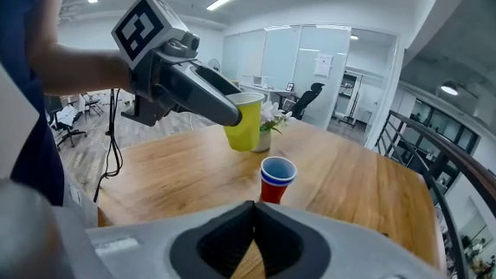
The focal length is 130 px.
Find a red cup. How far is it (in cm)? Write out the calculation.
Pixel: (276, 178)
Edge pixels: (261, 179), (293, 180)
Size in pixels = √((293 - 261)² + (180 - 179)²) = 32 px
Physical size ≈ 6.3 cm
Distance = focal length × physical size / size in pixels = 130 × 6.3 / 32 = 25.6 cm
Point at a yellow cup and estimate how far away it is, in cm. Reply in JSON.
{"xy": [246, 122], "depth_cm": 16.7}
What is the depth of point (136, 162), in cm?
33.3
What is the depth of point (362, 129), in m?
3.63
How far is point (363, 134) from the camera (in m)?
3.04
